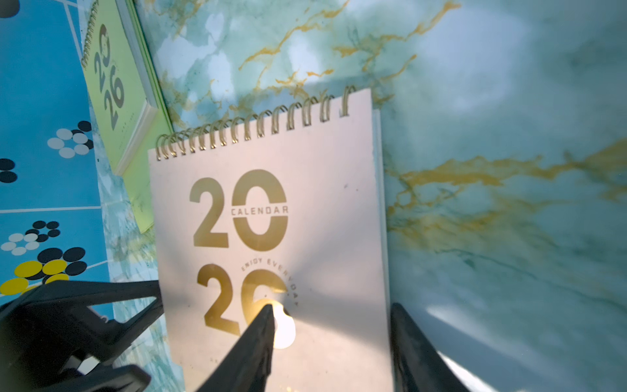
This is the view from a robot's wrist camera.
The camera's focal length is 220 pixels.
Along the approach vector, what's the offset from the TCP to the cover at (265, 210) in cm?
2.8 centimetres
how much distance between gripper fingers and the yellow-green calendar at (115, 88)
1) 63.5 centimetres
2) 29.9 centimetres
2) 29.9 centimetres
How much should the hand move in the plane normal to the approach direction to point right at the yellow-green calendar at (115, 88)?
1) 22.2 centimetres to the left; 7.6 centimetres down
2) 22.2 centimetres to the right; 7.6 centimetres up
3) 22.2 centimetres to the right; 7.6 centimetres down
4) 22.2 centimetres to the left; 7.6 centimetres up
4) 22.2 centimetres to the left; 7.6 centimetres up
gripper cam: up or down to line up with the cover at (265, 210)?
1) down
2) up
2) up
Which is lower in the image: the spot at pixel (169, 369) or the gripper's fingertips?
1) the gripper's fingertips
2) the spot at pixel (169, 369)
2) the spot at pixel (169, 369)
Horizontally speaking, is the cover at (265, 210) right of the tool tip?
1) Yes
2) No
2) No
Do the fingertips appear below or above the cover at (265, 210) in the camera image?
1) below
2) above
1) below
